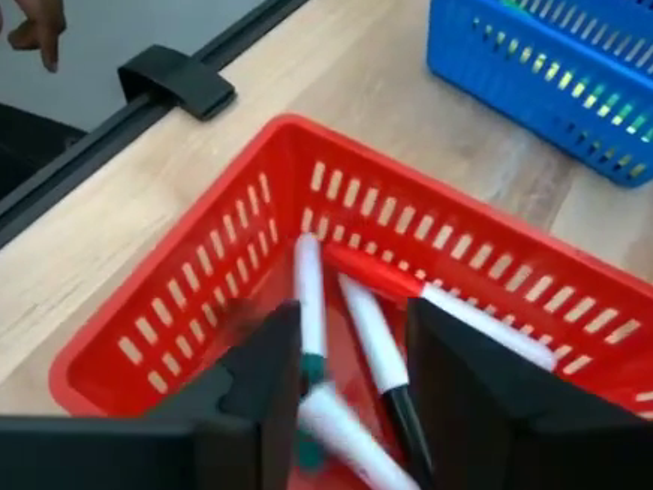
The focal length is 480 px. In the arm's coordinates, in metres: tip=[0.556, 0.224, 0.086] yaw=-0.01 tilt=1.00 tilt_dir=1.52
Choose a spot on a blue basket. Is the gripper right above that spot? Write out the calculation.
Blue basket: at (596, 29)
Going straight down, the gripper lands at: (321, 403)
Offset right in the image ≈ 0.166 m
Offset up in the image ≈ 0.215 m
Image right, in the arm's axes = (cos(yaw), sin(yaw)) = (cos(-0.01), sin(-0.01)) = (1.000, -0.010)
Image up, in the arm's axes = (-sin(yaw), cos(yaw)) = (0.010, 1.000)
Move = offset right * image right + offset up * image up = 0.166 * (1.000, -0.010) + 0.215 * (0.010, 1.000) = (0.168, 0.213) m
New position = tip + move = (0.556, 0.224) + (0.168, 0.213) = (0.724, 0.437) m
Distance to move = sqrt(0.168^2 + 0.213^2) = 0.271 m
Lined up (within 0.02 m)? 0.271 >= 0.02, so no
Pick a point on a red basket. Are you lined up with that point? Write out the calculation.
Red basket: at (644, 349)
Going straight down, the gripper lands at: (321, 403)
Offset right in the image ≈ 0.099 m
Offset up in the image ≈ 0.010 m
Image right, in the arm's axes = (cos(yaw), sin(yaw)) = (cos(-0.01), sin(-0.01)) = (1.000, -0.010)
Image up, in the arm's axes = (-sin(yaw), cos(yaw)) = (0.010, 1.000)
Move = offset right * image right + offset up * image up = 0.099 * (1.000, -0.010) + 0.010 * (0.010, 1.000) = (0.099, 0.009) m
New position = tip + move = (0.556, 0.224) + (0.099, 0.009) = (0.655, 0.233) m
Distance to move = sqrt(0.099^2 + 0.009^2) = 0.099 m
Lined up (within 0.02 m)? 0.099 >= 0.02, so no
